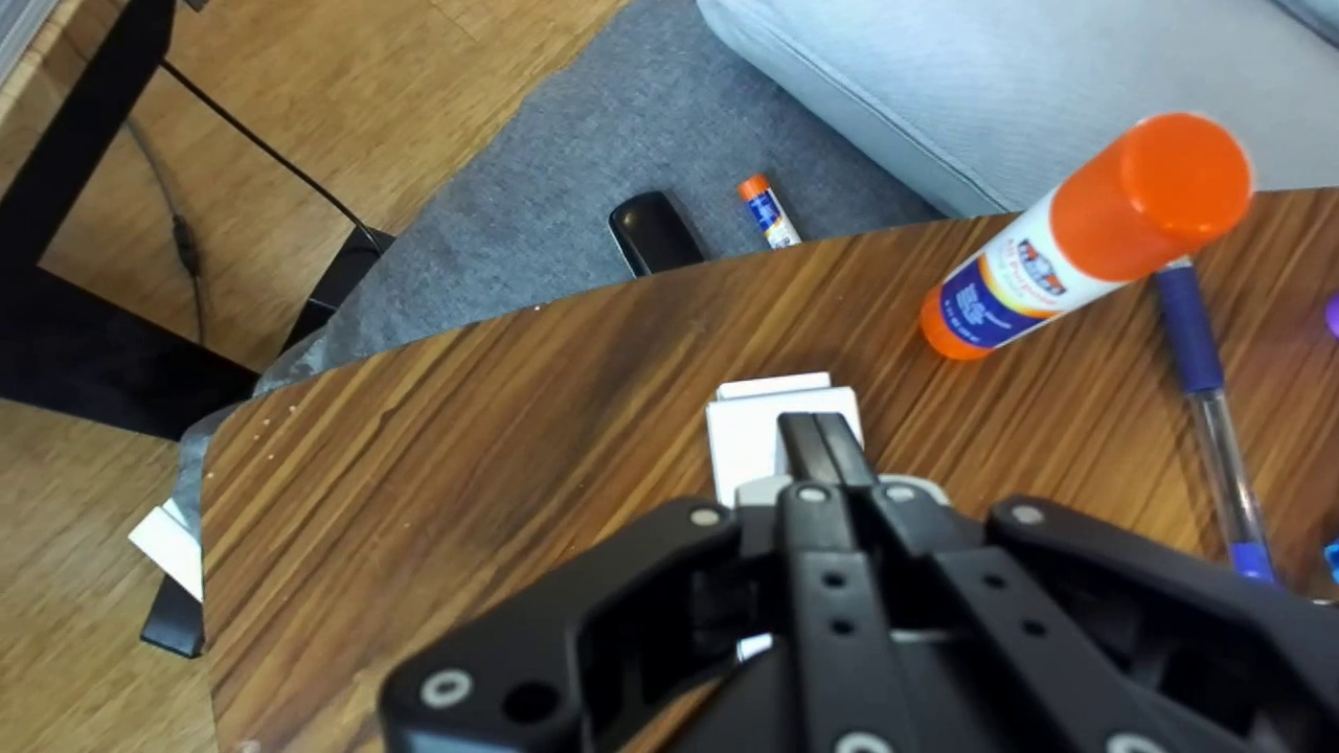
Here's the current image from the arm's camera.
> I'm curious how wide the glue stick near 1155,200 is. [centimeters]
2.5 cm, roughly.
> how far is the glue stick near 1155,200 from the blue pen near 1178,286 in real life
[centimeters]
It comes to 12.0 cm.
